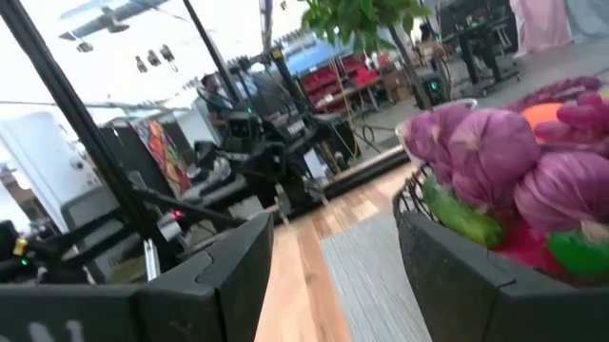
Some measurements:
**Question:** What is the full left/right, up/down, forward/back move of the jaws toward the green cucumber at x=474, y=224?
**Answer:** 5.2 in right, then 3.0 in down, then 5.1 in forward

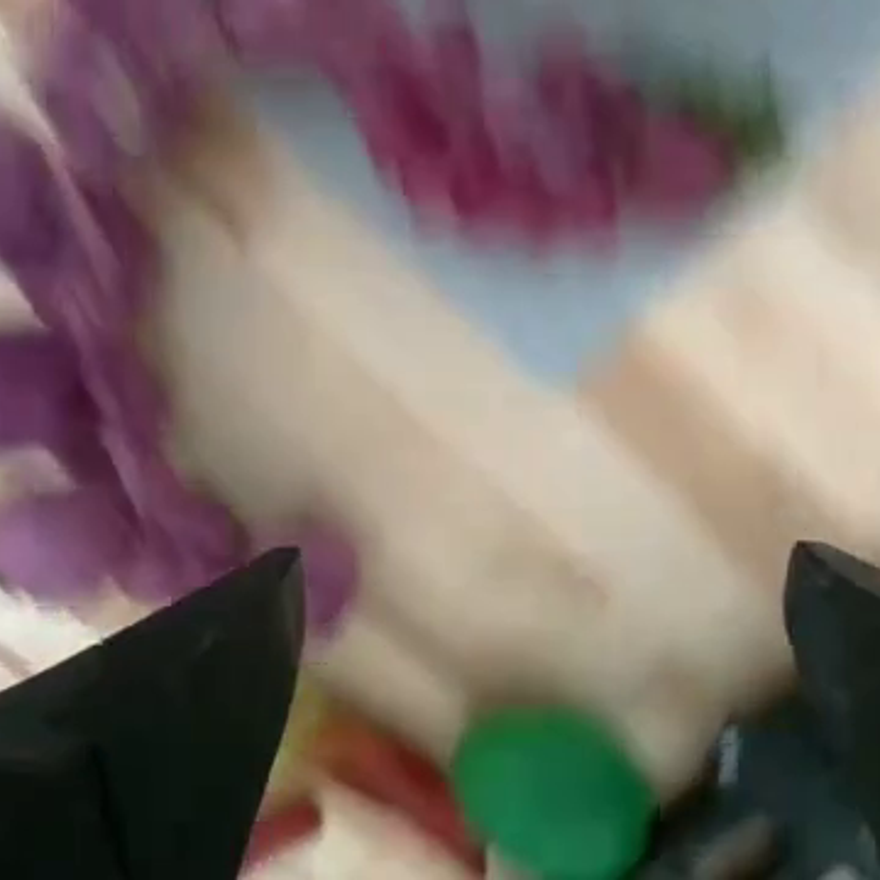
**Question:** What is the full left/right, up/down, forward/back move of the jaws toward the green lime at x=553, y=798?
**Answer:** 0.9 in right, then 7.1 in down, then 5.5 in forward

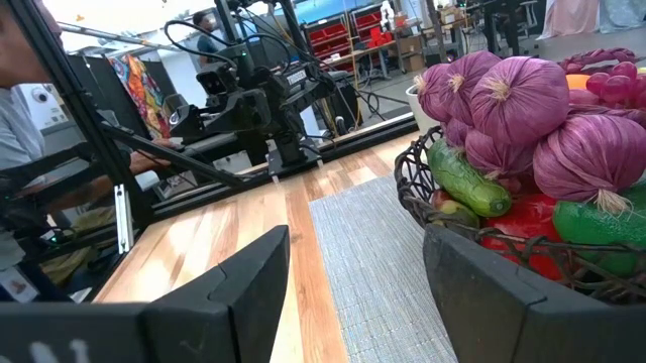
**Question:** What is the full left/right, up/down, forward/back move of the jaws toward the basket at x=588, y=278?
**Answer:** 5.7 in right, then 2.5 in down, then 2.4 in forward

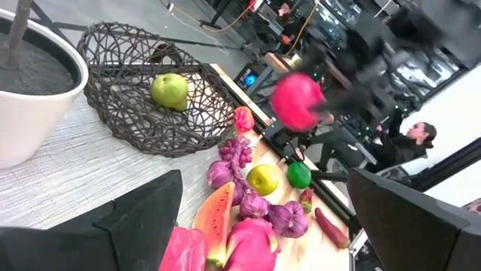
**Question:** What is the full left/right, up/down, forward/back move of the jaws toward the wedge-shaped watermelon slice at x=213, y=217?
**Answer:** 2.3 in left, then 7.5 in down, then 8.6 in forward

